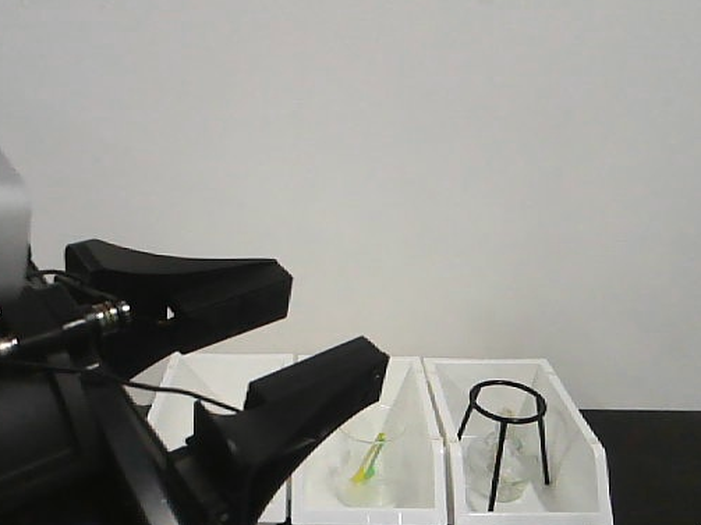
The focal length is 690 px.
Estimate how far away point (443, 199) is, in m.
0.839
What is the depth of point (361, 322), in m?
0.909
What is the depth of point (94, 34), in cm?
77.2
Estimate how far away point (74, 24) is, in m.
0.768
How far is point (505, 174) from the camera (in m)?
0.826
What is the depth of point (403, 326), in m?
0.907
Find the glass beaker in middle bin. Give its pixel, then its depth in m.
(370, 485), 0.805 m
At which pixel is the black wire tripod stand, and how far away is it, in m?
(471, 396), 0.858 m
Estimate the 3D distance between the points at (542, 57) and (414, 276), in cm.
29.2
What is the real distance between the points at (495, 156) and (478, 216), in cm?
7.3
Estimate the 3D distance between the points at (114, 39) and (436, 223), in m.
0.432
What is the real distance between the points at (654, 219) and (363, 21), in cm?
43.0
